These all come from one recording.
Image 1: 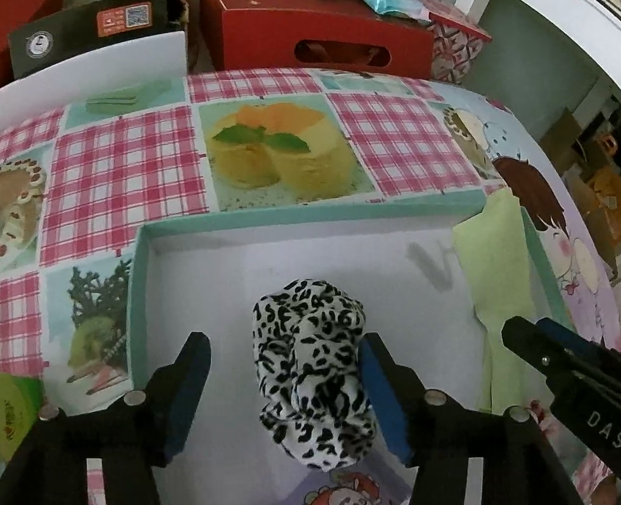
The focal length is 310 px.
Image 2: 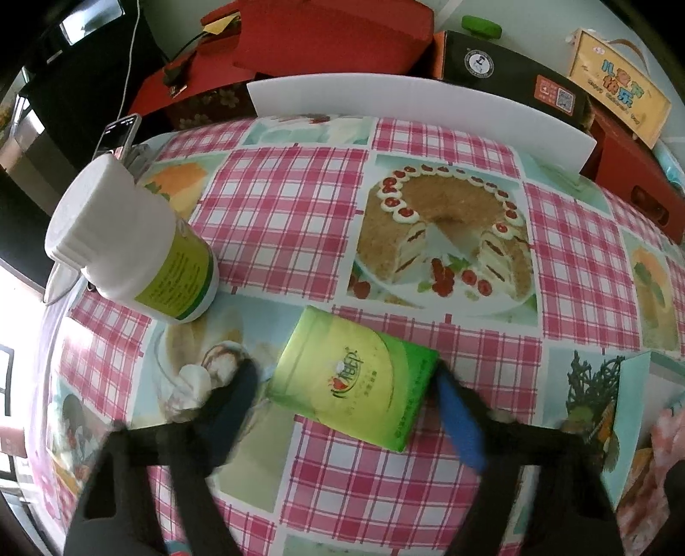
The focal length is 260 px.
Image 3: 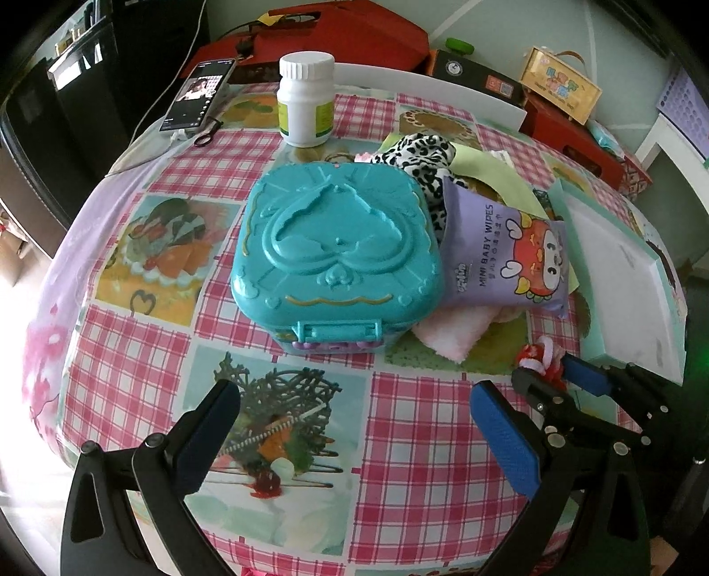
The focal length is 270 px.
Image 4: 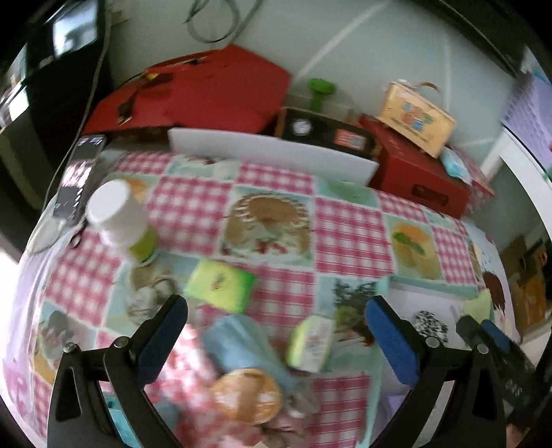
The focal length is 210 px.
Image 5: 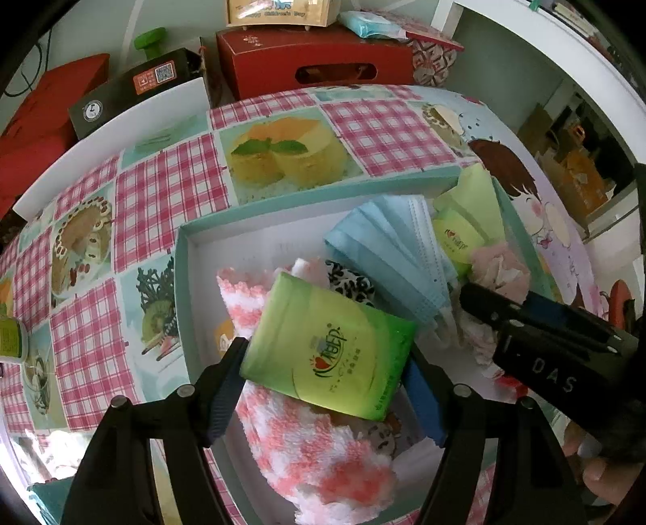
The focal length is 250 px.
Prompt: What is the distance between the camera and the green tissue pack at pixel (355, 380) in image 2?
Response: Approx. 0.102 metres

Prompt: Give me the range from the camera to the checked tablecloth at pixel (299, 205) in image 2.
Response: Approx. 0.167 metres

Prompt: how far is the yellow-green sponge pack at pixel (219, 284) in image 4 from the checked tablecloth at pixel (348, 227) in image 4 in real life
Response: Approx. 0.200 metres

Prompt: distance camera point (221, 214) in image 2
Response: Approx. 0.172 metres

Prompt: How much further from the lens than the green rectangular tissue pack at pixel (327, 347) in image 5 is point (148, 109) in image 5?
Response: Approx. 0.114 metres

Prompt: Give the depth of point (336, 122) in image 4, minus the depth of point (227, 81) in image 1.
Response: 0.082 metres

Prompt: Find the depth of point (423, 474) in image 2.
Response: Approx. 0.101 metres

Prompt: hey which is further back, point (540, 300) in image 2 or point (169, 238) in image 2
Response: Point (540, 300) in image 2

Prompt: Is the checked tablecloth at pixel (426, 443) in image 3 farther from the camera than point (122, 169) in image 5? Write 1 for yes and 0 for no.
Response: 0

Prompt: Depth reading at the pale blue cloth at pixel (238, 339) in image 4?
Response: Approx. 0.161 metres

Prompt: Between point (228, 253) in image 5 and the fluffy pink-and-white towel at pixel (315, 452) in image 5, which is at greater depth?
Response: Point (228, 253) in image 5

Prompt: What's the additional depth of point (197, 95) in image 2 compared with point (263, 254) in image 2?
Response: Approx. 0.092 metres

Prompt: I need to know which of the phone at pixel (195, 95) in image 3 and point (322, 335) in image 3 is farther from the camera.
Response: The phone at pixel (195, 95) in image 3

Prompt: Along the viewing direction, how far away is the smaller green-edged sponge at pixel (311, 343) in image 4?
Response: Approx. 0.148 metres

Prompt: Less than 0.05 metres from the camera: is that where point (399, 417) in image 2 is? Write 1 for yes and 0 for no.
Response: 0

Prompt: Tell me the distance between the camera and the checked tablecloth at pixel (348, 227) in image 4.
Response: Approx. 0.300 metres

